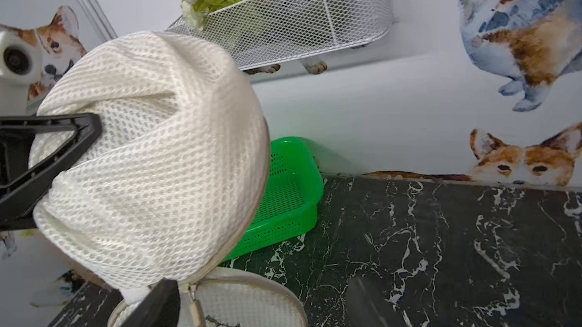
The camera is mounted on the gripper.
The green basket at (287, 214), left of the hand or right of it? Right
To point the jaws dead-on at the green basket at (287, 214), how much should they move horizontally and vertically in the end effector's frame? Right 1.6 inches, then down 10.1 inches
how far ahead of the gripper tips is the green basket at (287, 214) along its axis 13.0 inches
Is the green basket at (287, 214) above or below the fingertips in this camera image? Above
